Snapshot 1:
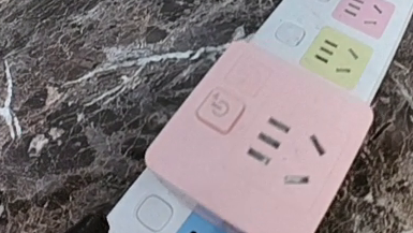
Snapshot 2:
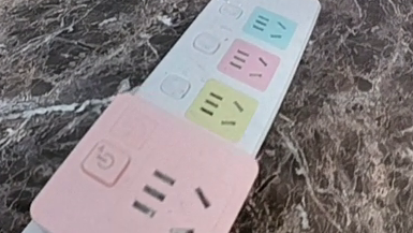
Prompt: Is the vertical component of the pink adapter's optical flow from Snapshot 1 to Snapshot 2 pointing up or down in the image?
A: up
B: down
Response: B

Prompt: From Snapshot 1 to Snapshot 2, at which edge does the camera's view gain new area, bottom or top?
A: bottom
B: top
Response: B

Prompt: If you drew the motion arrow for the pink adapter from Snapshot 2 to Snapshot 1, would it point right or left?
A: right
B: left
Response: A

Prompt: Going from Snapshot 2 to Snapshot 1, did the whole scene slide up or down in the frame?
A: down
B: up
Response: B

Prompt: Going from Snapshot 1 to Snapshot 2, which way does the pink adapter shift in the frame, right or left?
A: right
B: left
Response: B

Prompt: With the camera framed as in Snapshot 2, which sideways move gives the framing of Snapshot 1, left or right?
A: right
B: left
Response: B

